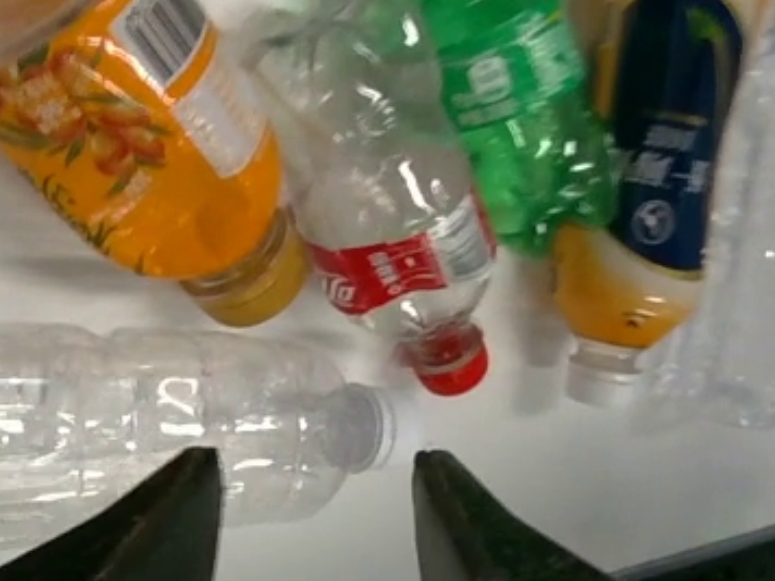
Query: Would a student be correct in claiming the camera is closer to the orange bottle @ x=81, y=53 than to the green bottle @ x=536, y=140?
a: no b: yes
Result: b
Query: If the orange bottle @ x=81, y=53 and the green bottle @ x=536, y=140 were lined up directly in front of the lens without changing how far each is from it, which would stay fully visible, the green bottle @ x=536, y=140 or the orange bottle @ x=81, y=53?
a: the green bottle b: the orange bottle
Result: b
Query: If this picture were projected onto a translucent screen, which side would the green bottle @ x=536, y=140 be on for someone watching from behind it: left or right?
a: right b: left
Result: b
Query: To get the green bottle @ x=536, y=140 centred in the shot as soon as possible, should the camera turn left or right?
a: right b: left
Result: a
